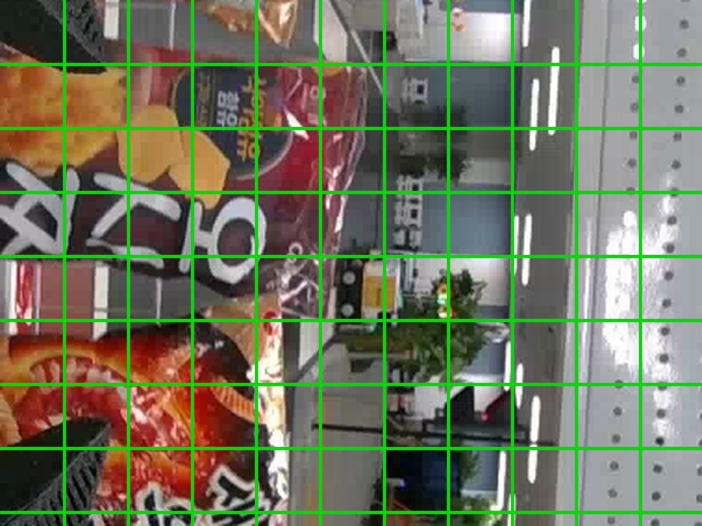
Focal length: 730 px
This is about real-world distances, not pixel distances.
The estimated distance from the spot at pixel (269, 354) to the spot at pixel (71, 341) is 10.5cm.
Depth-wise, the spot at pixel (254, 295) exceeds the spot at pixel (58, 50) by 26.9cm.
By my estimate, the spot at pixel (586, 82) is 40.8cm from the camera.
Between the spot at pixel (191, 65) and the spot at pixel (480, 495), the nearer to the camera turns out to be the spot at pixel (191, 65).
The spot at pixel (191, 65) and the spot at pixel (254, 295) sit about 13.3cm from each other.
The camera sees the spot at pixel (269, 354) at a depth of 42.4cm.
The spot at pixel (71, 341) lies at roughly 38.5cm from the camera.
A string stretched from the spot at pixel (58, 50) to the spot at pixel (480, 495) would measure 815.2cm.
